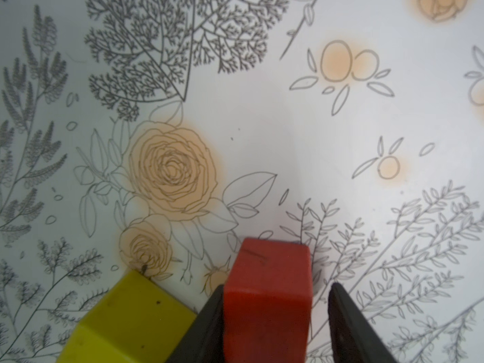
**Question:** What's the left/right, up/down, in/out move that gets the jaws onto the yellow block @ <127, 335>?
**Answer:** left: 5.9 centimeters, down: 1.0 centimeters, back: 1.0 centimeters

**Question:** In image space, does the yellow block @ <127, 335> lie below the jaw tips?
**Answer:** yes

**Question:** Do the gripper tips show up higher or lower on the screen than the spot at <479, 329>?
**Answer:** higher

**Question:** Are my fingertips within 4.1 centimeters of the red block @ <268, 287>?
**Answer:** yes

